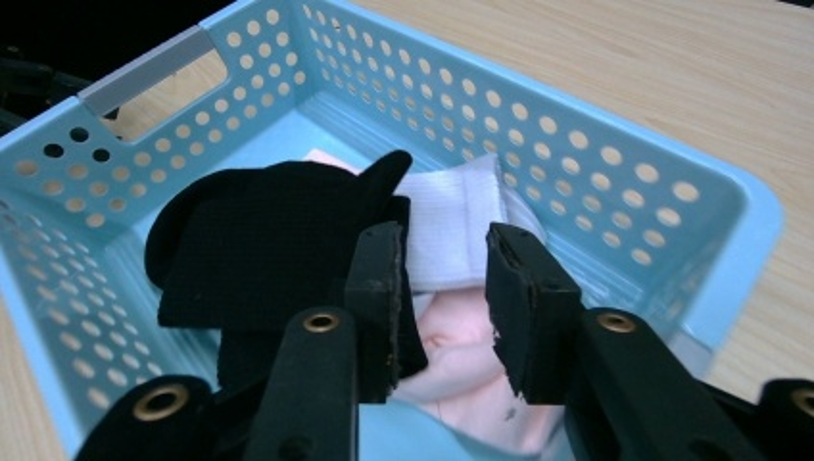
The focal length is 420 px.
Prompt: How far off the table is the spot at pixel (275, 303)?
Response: It's 0.029 meters up.

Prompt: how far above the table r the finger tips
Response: The drop is 0.108 meters.

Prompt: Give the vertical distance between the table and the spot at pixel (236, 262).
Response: Its height is 0.031 meters.

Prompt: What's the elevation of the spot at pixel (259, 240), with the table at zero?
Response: Its height is 0.032 meters.

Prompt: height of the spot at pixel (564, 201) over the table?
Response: It's 0.030 meters up.

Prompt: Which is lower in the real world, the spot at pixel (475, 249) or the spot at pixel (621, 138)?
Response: The spot at pixel (475, 249) is lower.

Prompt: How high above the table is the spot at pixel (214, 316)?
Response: It's 0.028 meters up.

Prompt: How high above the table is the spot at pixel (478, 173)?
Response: It's 0.037 meters up.

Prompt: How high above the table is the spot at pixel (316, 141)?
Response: It's 0.000 meters up.

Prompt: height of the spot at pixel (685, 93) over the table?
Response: Its height is 0.000 meters.

